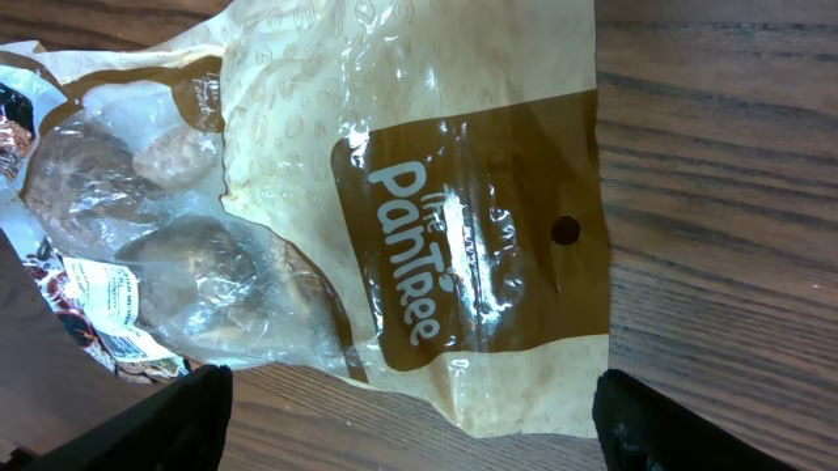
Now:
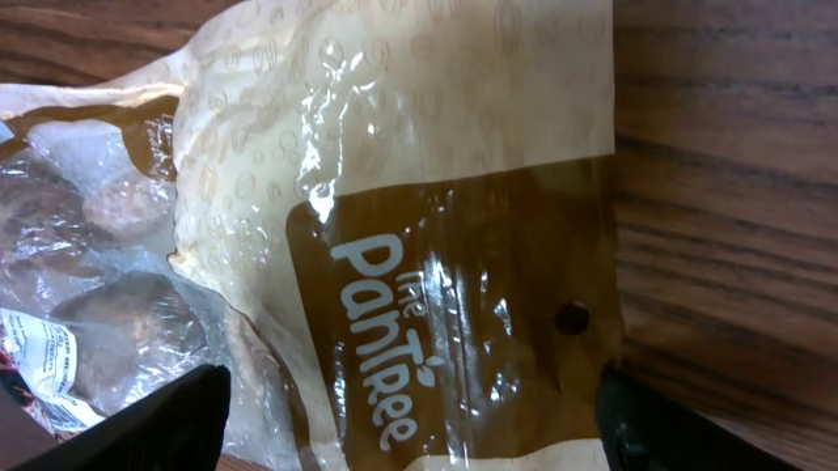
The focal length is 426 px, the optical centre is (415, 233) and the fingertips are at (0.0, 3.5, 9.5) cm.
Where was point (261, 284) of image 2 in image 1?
[309, 209]
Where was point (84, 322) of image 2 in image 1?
[145, 261]
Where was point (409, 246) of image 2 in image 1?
[430, 171]
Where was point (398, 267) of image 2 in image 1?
[422, 189]
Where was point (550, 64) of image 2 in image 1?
[543, 14]
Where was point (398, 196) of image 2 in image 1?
[422, 129]
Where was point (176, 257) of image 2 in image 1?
[229, 197]
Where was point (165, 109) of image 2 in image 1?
[209, 68]
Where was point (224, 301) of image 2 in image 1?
[271, 232]
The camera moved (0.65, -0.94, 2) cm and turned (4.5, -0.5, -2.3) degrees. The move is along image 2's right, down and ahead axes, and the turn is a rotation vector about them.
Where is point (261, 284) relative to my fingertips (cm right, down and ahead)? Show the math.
In image 1: (309, 209)
Lens distortion: small
Without the rotation = (309, 209) rotated by (-4.5, 0.5, 2.3) degrees = (313, 238)
Disparity in x = 313 - 261 = 52 px
Pixels from centre = 313 - 415 = -102 px
Depth = (focal length · move right - pixels from centre · move ahead) / disparity = (426 · 0.65 - (-102) · 2) / 52 = (276.9 - (-204)) / 52 = 480.9 / 52 = 9.2 cm
Right of the camera = (x - centre x) · depth / focal length = (261 - 415) · 9.2 / 426 = -3.3 cm
Down from the camera = (y - centre y) · depth / focal length = (284 - 233) · 9.2 / 426 = 1.1 cm
Offset = (right, down, depth) - fingertips = (-3.3, 1.1, 9.2) - (0.0, 3.5, 9.5) = (-3.3, -2.4, -0.3) cm
Between the fingers? no
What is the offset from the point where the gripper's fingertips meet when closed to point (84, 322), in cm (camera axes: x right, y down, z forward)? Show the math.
In image 1: (145, 261)
Lens distortion: small
Without the rotation = (145, 261) rotated by (-4.5, 0.5, 2.3) degrees = (147, 284)
Disparity in x = 147 - 84 = 63 px
Pixels from centre = 147 - 415 = -268 px
Depth = (focal length · move right - pixels from centre · move ahead) / disparity = (426 · 0.65 - (-268) · 2) / 63 = (276.9 - (-536)) / 63 = 812.9 / 63 = 12.9 cm
Right of the camera = (x - centre x) · depth / focal length = (84 - 415) · 12.9 / 426 = -10.0 cm
Down from the camera = (y - centre y) · depth / focal length = (322 - 233) · 12.9 / 426 = 2.7 cm
Offset = (right, down, depth) - fingertips = (-10.0, 2.7, 12.9) - (0.0, 3.5, 9.5) = (-10.0, -0.8, 3.4) cm
Between the fingers? no
